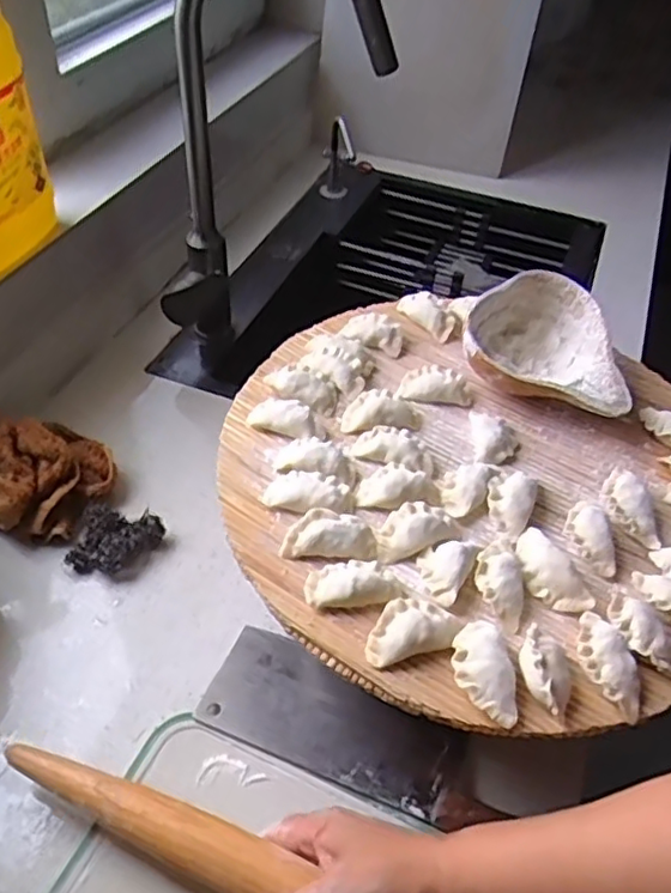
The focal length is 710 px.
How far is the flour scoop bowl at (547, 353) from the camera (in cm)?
62.8
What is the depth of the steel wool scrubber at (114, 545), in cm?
62.9
